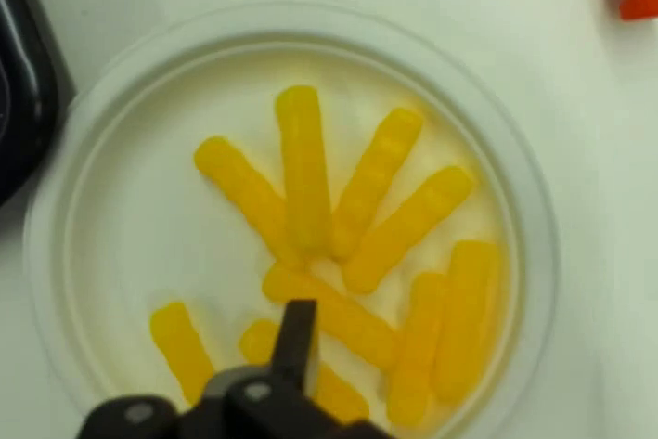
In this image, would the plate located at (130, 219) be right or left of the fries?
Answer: left
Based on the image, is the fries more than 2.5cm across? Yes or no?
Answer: no
